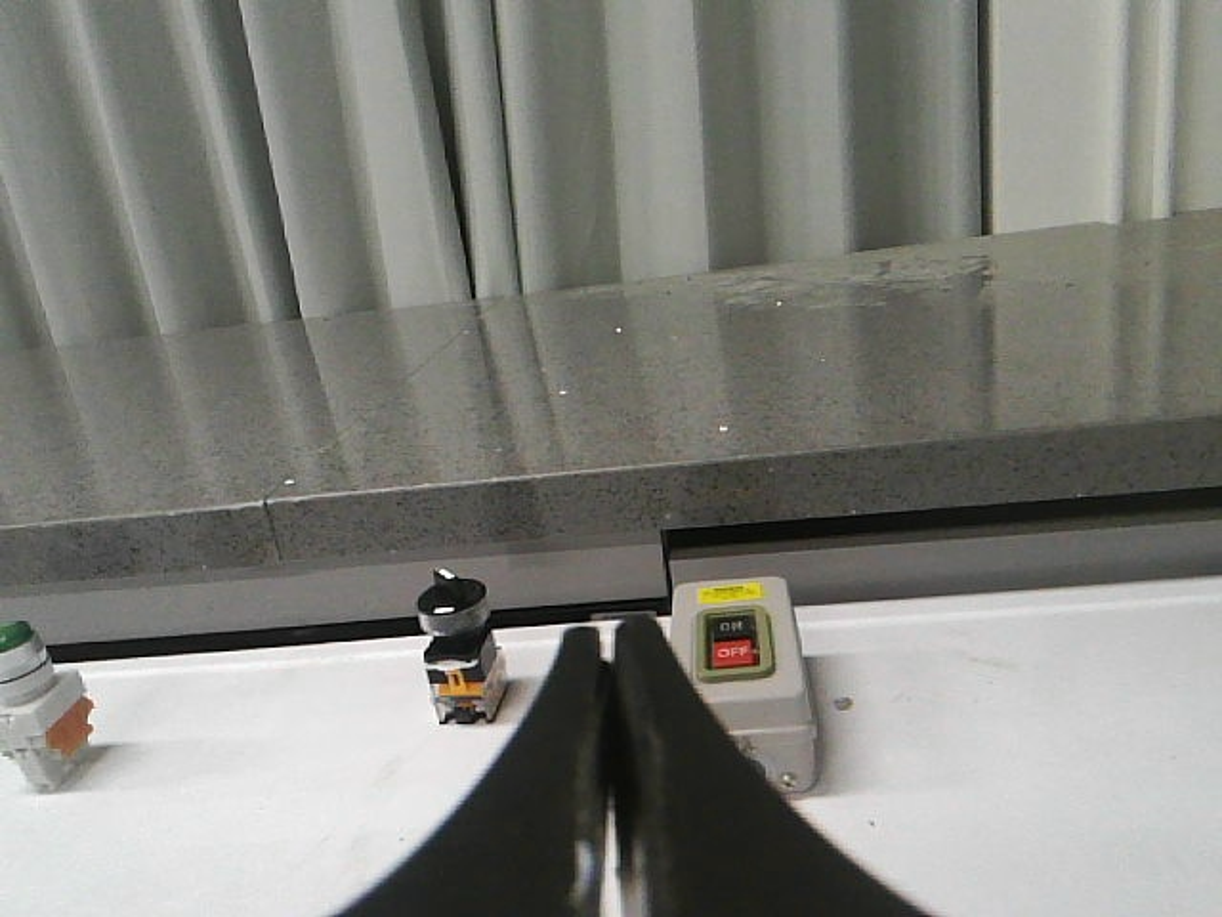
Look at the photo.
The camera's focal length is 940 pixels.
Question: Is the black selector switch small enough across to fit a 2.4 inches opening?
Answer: yes

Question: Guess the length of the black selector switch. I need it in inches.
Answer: 2.9 inches

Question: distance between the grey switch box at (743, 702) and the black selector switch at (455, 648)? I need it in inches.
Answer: 5.9 inches

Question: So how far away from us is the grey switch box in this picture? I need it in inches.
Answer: 14.8 inches

